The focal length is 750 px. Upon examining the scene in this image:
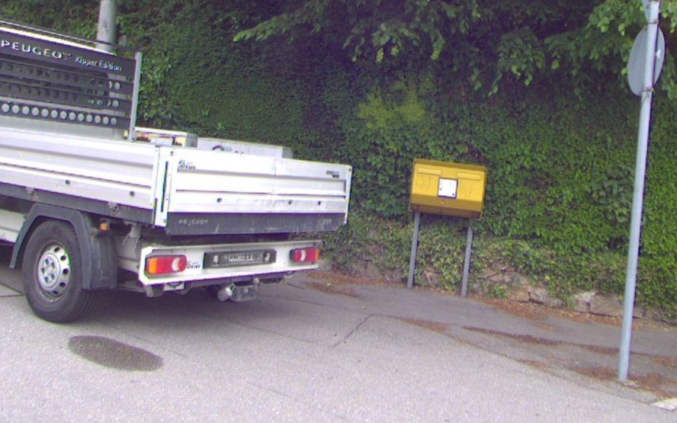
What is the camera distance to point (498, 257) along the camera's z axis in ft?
29.5

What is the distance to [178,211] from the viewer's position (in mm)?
4943

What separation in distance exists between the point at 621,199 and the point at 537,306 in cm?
158

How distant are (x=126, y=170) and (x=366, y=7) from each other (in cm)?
380

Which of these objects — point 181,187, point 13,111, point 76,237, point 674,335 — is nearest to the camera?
point 181,187

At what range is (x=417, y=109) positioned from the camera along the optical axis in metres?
8.93

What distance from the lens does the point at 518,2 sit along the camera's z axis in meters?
7.94

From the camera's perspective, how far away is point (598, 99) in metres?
8.72

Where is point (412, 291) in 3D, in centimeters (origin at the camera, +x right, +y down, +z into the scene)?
(89, 90, 891)

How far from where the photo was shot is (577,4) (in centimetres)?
828

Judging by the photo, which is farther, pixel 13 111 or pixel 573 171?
pixel 573 171

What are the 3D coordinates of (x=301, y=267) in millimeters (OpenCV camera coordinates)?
(-305, 447, 6472)

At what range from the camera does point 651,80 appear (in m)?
6.11

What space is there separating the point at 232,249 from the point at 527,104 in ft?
14.8

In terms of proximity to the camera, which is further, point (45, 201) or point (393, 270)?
point (393, 270)

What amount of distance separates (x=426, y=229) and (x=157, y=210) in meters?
4.79

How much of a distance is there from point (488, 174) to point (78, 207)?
4.82 m

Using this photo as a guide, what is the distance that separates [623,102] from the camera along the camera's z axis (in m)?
8.69

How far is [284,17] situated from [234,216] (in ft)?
10.5

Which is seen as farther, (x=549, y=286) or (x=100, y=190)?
(x=549, y=286)

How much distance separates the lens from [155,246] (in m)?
5.48

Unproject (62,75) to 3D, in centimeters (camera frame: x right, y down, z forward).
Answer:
(-266, -127, 733)

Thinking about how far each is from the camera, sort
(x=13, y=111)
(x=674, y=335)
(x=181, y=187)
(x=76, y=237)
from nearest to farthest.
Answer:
(x=181, y=187)
(x=76, y=237)
(x=13, y=111)
(x=674, y=335)
